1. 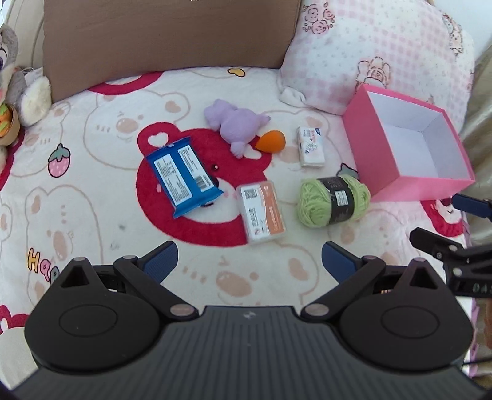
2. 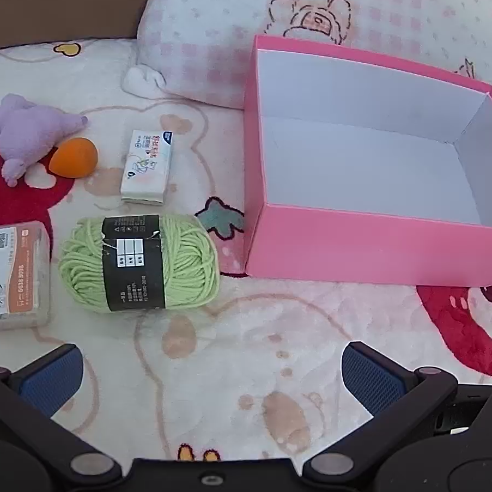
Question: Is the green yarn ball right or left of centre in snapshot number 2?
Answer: left

